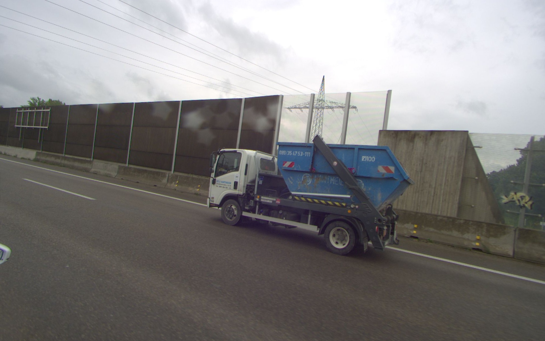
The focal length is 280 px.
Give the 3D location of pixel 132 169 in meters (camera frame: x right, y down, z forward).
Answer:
(-10.59, -0.63, 20.98)

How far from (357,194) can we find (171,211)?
19.3 ft

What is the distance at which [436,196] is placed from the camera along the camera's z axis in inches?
454

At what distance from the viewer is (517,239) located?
31.1ft

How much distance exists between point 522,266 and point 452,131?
209 inches

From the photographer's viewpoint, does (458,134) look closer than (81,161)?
Yes

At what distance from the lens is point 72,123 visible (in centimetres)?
2996

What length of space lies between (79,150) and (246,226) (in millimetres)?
28636

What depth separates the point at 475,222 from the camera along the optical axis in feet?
33.1

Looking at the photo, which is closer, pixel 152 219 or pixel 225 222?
pixel 152 219

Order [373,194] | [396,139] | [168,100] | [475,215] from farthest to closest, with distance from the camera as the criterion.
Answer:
1. [168,100]
2. [396,139]
3. [475,215]
4. [373,194]

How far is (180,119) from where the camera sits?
21.1 meters

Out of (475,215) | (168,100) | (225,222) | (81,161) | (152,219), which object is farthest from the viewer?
(81,161)

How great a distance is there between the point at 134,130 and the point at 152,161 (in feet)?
12.5

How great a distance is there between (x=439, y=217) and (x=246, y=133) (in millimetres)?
11515

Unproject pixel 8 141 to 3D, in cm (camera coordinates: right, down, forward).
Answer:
(-3761, -492, 3967)

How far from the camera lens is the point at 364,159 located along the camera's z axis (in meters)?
6.47

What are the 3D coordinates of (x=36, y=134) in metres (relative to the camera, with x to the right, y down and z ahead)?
(-29.19, -5.15, 34.50)

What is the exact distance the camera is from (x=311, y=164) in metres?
7.14

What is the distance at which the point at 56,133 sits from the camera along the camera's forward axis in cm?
3182

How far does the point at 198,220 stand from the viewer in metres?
8.12

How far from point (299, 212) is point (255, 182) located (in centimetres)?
145

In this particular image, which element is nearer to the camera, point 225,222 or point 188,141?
point 225,222
